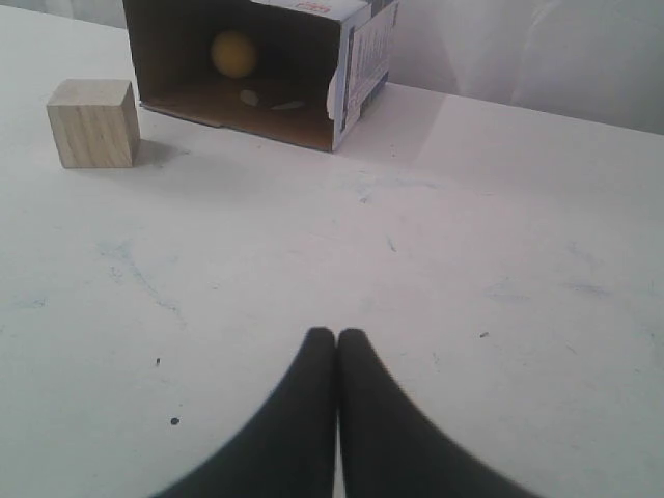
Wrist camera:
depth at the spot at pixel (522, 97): 0.75 meters
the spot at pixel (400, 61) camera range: 0.78 meters
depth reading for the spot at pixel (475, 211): 0.48 meters
